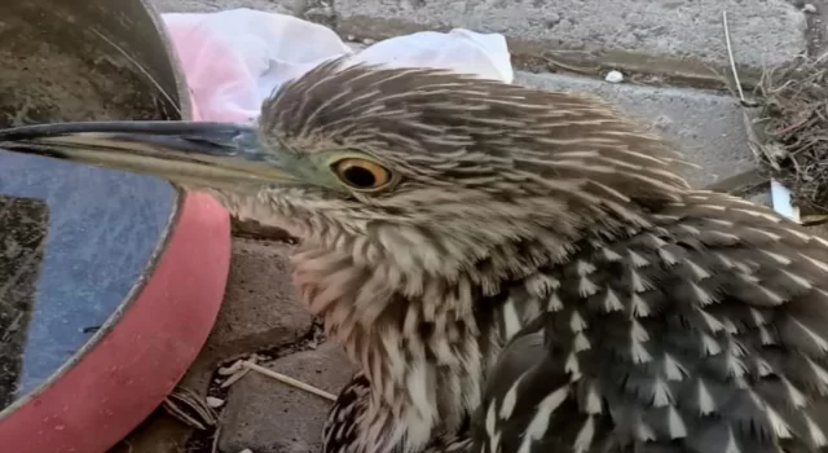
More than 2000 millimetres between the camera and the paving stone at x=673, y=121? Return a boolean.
False
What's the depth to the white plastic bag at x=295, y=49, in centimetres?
88.2 centimetres.
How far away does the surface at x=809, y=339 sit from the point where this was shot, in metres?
0.638 metres.
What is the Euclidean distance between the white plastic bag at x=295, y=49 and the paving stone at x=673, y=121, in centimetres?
18.0 centimetres.
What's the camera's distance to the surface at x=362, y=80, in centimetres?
63.3 centimetres.
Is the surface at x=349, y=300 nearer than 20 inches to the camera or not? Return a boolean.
False
